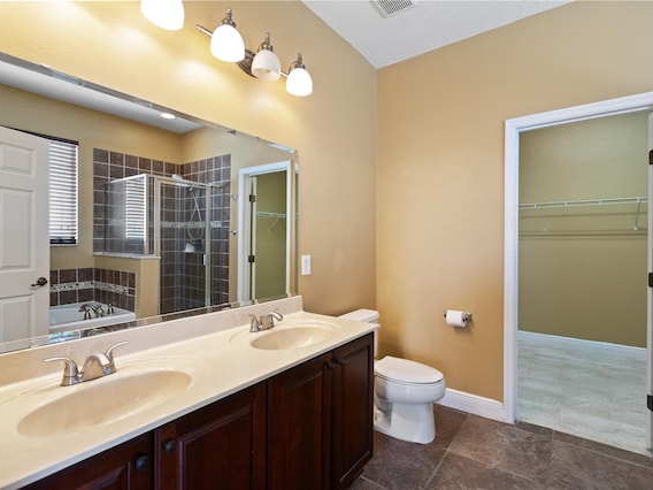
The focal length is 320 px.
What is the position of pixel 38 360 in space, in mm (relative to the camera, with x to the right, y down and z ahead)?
(-905, 364, 1011)

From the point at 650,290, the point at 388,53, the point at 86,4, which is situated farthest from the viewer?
the point at 388,53

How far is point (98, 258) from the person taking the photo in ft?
3.87

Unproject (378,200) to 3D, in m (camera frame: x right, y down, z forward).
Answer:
(0.47, -0.39, 2.79)

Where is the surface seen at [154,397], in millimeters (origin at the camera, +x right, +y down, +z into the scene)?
(-582, 517, 1083)

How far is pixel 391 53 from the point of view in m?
2.54

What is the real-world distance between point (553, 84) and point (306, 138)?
1.66 meters

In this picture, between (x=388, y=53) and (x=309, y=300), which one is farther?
(x=388, y=53)

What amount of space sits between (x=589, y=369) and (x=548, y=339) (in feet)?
2.42

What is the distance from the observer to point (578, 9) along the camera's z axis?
6.41ft

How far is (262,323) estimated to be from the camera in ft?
5.29

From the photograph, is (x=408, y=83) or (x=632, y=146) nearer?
(x=408, y=83)

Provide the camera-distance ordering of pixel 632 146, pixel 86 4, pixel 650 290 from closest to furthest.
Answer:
pixel 86 4, pixel 650 290, pixel 632 146

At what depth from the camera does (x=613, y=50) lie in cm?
187

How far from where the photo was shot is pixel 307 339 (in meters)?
1.73

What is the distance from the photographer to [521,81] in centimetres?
215

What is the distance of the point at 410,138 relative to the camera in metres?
2.61

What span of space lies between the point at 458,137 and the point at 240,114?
163 cm

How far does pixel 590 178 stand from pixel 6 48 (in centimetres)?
468

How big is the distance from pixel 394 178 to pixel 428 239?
1.97 ft

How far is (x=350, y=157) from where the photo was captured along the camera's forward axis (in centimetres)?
248

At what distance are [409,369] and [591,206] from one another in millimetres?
3098

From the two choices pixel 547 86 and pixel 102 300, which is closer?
pixel 102 300
